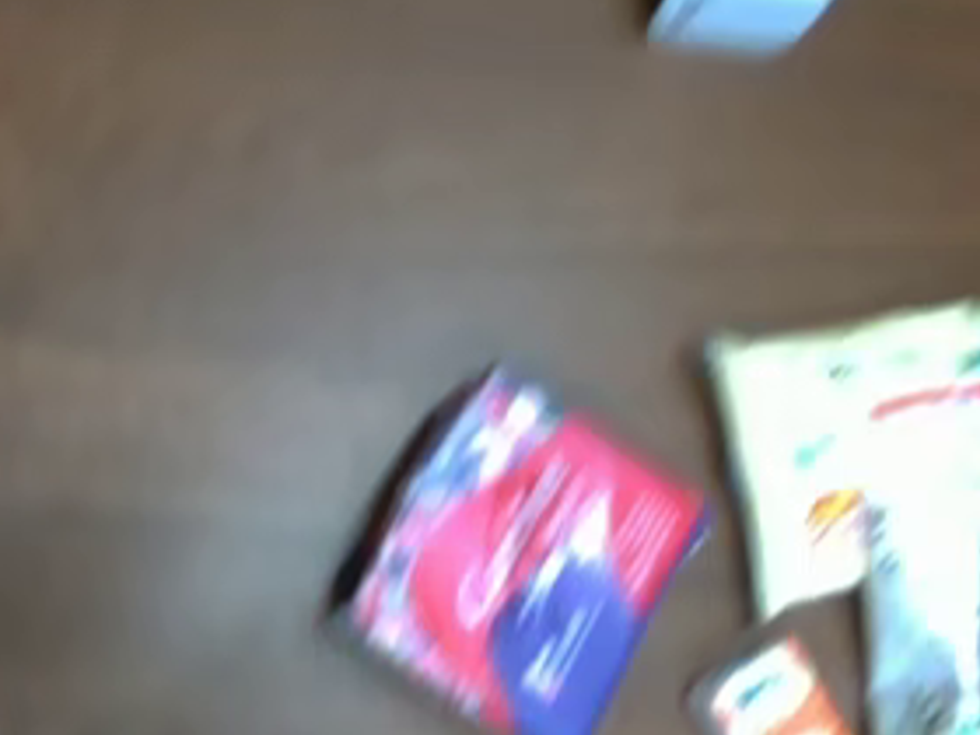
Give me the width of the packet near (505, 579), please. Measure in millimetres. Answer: It measures about 122 millimetres.
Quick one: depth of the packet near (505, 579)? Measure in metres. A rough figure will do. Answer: It's about 0.47 metres away.
